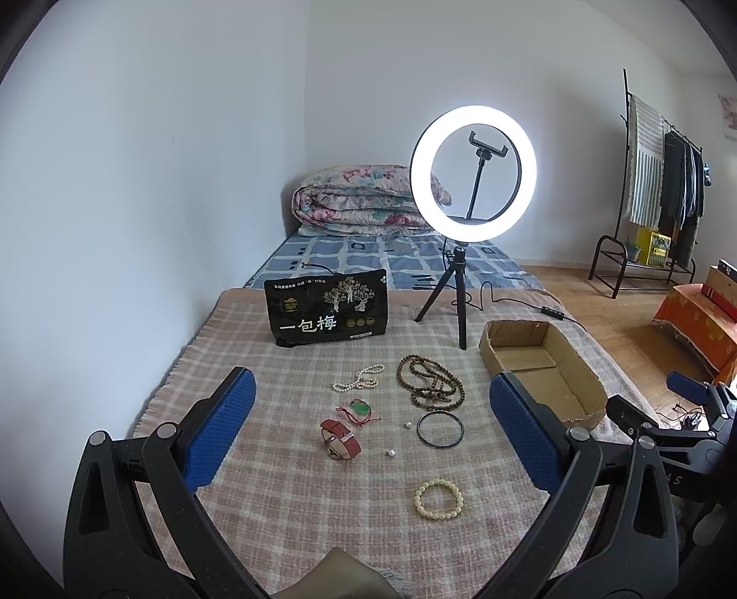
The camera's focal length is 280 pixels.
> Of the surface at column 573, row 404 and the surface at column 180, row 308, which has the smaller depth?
The surface at column 573, row 404
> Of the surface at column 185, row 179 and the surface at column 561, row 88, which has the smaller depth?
The surface at column 185, row 179
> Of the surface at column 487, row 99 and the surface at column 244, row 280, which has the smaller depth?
The surface at column 244, row 280
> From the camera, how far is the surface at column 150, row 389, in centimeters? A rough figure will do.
Approximately 39 centimetres
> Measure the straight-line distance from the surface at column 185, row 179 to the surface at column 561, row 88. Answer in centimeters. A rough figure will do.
Approximately 234 centimetres
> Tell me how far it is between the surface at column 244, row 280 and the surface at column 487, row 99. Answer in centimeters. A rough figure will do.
Approximately 179 centimetres
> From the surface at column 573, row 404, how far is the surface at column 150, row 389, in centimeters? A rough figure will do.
Approximately 78 centimetres
